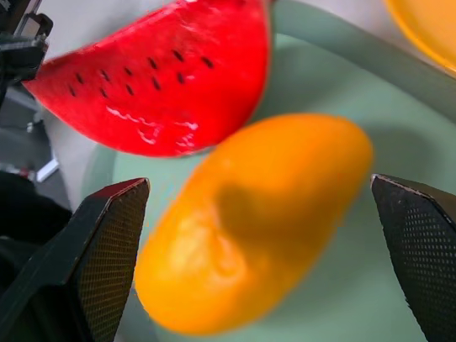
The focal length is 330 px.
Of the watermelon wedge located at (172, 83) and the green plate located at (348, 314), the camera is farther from the watermelon wedge.
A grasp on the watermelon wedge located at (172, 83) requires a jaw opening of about 3.0 inches.
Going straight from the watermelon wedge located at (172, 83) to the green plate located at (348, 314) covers 5.2 inches.
